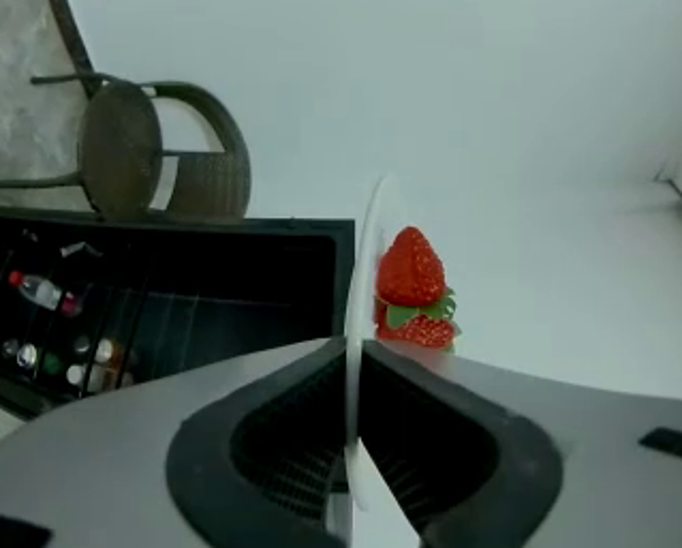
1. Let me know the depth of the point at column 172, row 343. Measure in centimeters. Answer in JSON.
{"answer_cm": 77.7}
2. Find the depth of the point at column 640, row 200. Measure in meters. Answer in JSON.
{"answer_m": 1.235}
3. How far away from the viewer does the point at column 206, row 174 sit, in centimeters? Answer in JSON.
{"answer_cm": 106.3}
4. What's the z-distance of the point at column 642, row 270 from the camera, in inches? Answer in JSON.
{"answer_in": 43.2}
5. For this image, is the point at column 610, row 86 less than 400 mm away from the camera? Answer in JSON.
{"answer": false}
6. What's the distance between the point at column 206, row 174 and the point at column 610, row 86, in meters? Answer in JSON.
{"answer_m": 1.566}
